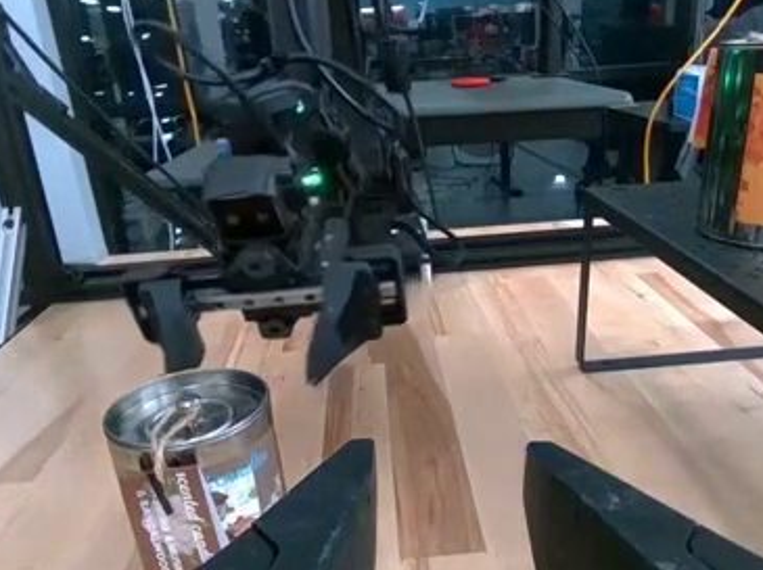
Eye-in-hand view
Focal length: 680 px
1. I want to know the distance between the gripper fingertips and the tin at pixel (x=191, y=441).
around 7.9 in
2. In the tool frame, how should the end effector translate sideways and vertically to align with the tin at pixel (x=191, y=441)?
3.7 in to the left, 3.2 in down
